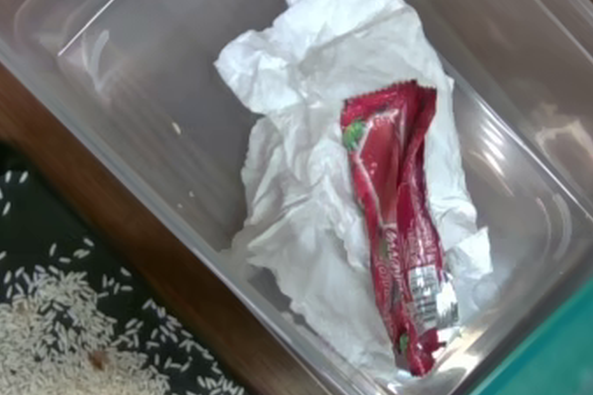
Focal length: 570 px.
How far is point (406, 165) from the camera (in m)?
0.273
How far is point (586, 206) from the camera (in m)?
0.336
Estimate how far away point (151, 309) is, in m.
0.314
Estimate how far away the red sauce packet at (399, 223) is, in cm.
27.0
